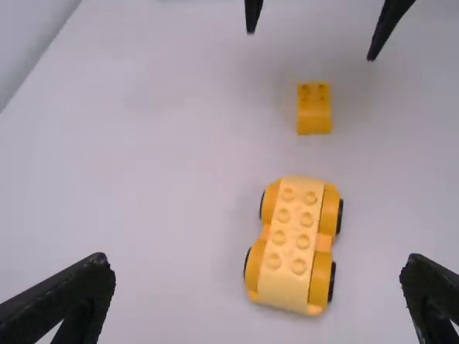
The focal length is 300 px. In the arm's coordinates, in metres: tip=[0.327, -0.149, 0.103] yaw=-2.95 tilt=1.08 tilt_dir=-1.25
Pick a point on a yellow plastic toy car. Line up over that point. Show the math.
Yellow plastic toy car: at (289, 267)
Where the gripper would land: (304, 324)
Gap right in the picture ≈ -0.002 m
Gap up in the picture ≈ 0.028 m
Picture right, in the arm's axes = (cos(yaw), sin(yaw)) = (cos(-2.95), sin(-2.95)) = (-0.982, -0.190)
Picture up, in the arm's axes = (-sin(yaw), cos(yaw)) = (0.190, -0.982)
Move = gap right × picture right + gap up × picture up = -0.002 × (-0.982, -0.190) + 0.028 × (0.190, -0.982) = (0.007, -0.027) m
Target = tip + move = (0.327, -0.149) + (0.007, -0.027) = (0.334, -0.176) m
Length of the move = √(0.007² + (-0.027)²) = 0.028 m
Lined up before the move (within 0.02 m)? 0.028 ≥ 0.02, so no
